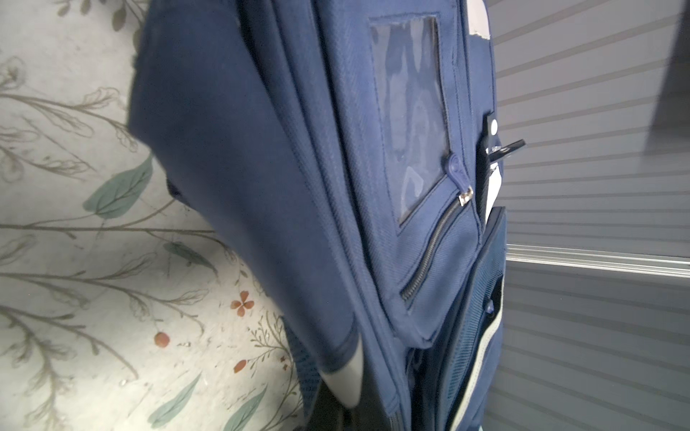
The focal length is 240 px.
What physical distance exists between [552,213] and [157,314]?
0.827 metres

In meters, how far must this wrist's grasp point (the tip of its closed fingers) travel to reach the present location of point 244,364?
0.095

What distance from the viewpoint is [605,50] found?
358 millimetres

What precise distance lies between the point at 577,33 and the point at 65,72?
56.1cm

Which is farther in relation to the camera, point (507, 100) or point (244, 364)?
point (507, 100)

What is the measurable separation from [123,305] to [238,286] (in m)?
0.053

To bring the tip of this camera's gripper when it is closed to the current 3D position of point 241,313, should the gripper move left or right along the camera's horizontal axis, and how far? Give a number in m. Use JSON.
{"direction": "left", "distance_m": 0.064}

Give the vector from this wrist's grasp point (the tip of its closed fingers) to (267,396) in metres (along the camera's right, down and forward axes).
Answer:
(-0.052, 0.065, 0.071)

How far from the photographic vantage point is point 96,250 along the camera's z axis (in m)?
0.105

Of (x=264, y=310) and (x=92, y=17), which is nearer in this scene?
(x=92, y=17)

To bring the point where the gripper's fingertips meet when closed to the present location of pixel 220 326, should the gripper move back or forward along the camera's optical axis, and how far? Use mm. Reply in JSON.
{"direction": "forward", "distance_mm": 49}

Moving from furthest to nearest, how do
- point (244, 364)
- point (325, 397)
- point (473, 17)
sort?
point (473, 17), point (244, 364), point (325, 397)

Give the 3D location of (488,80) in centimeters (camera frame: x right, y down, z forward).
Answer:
(13.5, -11.9, 22.8)

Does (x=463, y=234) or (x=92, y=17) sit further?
(x=463, y=234)

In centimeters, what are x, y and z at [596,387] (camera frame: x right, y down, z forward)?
(59.2, 38.1, 56.8)

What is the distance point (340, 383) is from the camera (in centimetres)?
6.9

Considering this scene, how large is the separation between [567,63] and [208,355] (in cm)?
58.7

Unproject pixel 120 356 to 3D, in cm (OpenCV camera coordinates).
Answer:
(-10.3, 6.1, 11.0)

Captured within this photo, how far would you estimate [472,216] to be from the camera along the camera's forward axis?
183 mm

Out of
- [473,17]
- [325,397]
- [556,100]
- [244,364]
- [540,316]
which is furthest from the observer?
[540,316]

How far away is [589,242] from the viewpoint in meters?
0.663

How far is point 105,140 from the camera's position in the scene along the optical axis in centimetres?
10.7

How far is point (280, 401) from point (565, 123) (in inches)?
24.19

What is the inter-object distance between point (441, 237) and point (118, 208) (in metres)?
0.163

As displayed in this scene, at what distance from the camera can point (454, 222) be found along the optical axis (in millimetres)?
157

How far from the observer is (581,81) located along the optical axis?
398 mm

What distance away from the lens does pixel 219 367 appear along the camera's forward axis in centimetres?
14.2
